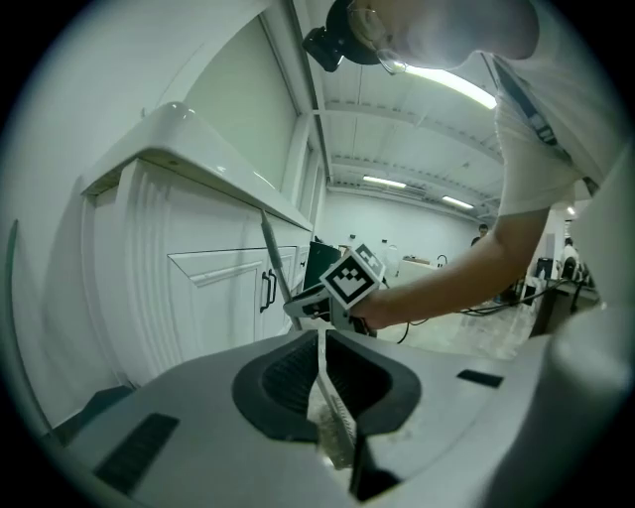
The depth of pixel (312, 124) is 2.09 m.
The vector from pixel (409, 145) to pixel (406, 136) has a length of 0.30 m.
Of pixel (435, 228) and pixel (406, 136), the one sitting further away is pixel (435, 228).
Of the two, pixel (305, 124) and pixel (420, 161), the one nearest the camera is pixel (305, 124).
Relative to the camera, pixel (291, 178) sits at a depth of 1.96 m.
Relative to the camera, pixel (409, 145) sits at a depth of 2.45 m.
